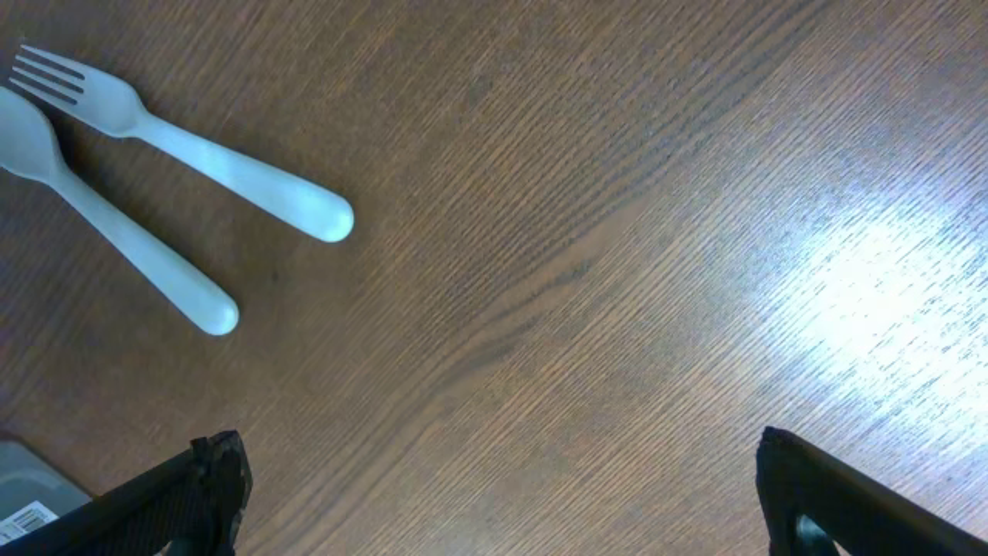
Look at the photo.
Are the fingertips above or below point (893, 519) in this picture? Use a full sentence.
In the picture, the fingertips are above point (893, 519).
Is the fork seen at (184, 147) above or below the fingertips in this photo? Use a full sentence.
The fork seen at (184, 147) appears above the fingertips in the photo.
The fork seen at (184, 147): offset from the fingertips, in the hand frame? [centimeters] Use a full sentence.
Your fingertips get to the fork seen at (184, 147) if you move the hand 14 cm left, 3 cm up and 15 cm forward.
